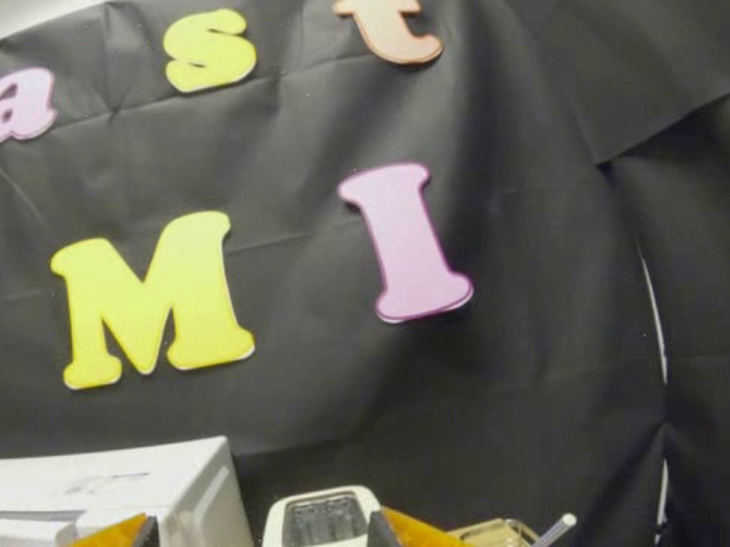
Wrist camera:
Give the depth of point x=537, y=153 relative to the camera. A rough figure will do.
About 874 mm
camera to point x=144, y=151 distance pls
A rough figure will do.
About 837 mm
From point x=395, y=242, how far is point x=633, y=162? A rough figure will do.
About 482 mm
Can you tell me which is farther away, point x=202, y=271 or point x=510, y=44?
Point x=510, y=44
Do you think point x=293, y=510 or point x=395, y=242 is closer to the camera?
Point x=293, y=510
What is the Euclidean distance between point x=144, y=151 and point x=202, y=271? A rough figure will do.
About 309 mm
Is point x=633, y=162 less than 500 mm from the camera? (Y/N)
N
